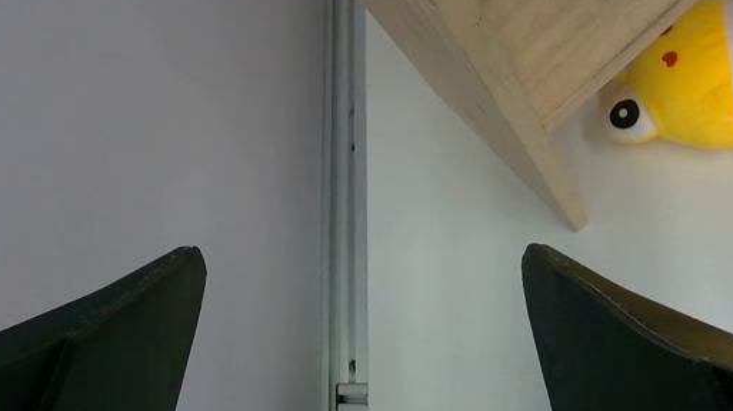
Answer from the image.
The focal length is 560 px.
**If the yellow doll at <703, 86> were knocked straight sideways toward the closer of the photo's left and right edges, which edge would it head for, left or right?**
right

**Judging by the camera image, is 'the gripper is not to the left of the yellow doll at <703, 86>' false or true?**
false

